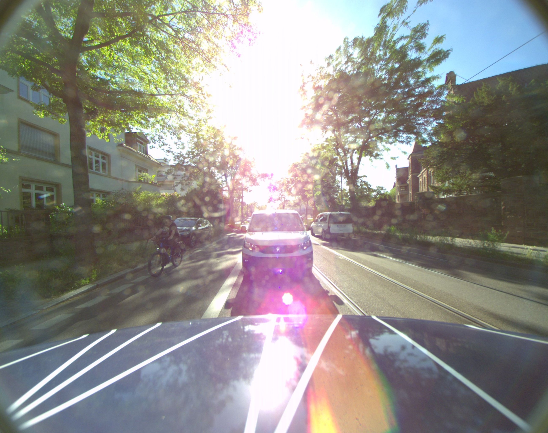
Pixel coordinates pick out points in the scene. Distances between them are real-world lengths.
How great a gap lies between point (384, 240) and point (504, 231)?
463 centimetres

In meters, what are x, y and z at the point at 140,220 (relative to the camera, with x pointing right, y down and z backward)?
(-9.14, 0.14, -13.03)

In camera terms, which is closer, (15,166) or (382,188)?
(15,166)

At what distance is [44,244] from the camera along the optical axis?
7160 mm

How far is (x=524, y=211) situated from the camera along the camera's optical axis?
25.2ft

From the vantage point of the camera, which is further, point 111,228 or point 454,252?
point 111,228

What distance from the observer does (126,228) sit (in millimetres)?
12332

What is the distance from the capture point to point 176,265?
632 cm

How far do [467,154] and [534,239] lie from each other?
9.65 metres

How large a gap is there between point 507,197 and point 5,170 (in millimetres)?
23784

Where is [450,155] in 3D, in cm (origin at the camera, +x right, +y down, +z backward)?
(1162, -417, -1272)

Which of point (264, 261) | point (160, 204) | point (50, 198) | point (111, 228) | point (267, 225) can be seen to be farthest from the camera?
point (160, 204)

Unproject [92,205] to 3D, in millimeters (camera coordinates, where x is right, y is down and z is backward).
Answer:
(-12455, -897, -13154)

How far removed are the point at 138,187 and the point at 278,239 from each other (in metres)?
19.8

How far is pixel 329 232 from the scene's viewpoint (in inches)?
454

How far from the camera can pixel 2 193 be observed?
9711 mm

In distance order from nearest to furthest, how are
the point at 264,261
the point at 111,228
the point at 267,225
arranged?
the point at 264,261 → the point at 267,225 → the point at 111,228

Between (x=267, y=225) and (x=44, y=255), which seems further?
(x=44, y=255)

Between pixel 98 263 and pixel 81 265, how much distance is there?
1.81 ft

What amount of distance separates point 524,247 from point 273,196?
7047 cm

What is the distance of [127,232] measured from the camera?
36.9 feet

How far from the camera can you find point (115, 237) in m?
10.2

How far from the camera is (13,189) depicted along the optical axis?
10.1 m
